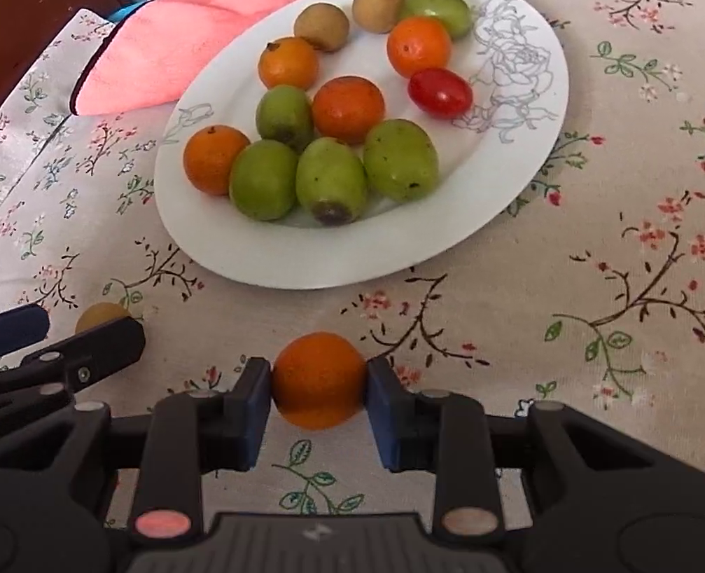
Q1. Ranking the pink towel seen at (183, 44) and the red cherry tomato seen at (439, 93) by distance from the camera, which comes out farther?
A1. pink towel

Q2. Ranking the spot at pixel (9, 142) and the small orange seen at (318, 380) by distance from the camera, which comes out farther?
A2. spot at pixel (9, 142)

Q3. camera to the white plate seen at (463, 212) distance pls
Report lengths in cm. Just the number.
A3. 17.9

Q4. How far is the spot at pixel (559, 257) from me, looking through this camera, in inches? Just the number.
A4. 6.8

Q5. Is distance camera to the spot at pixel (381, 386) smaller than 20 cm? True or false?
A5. True.

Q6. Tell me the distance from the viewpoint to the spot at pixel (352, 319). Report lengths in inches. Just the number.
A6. 7.4

